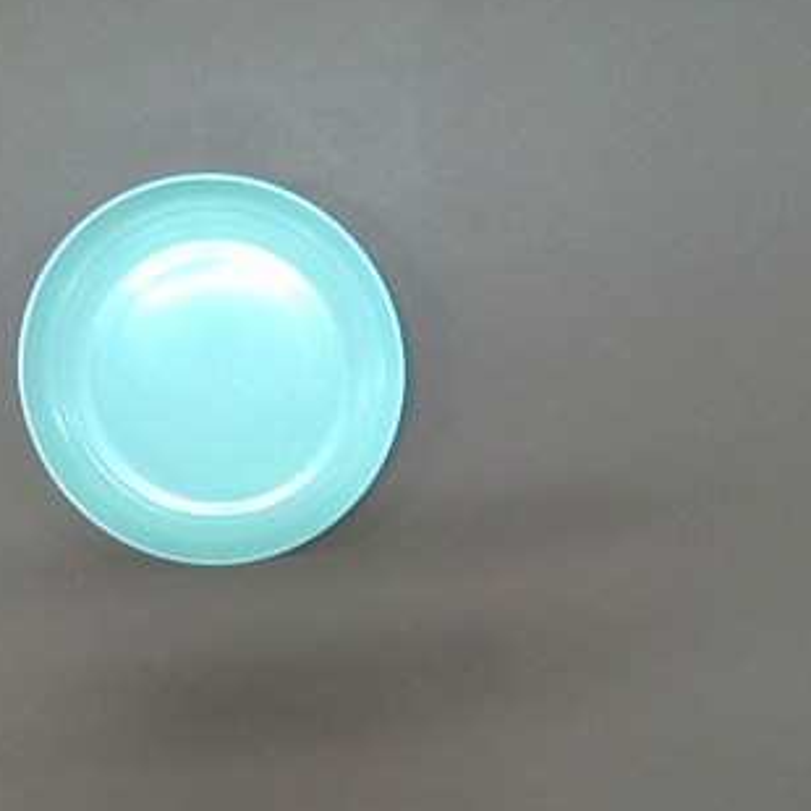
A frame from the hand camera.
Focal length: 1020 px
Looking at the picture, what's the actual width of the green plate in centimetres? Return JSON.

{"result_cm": 19.7}

